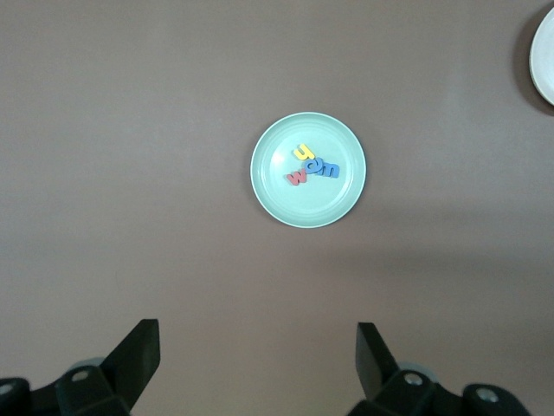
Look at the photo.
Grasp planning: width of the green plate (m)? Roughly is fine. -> About 0.20 metres
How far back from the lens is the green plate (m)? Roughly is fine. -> About 0.61 metres
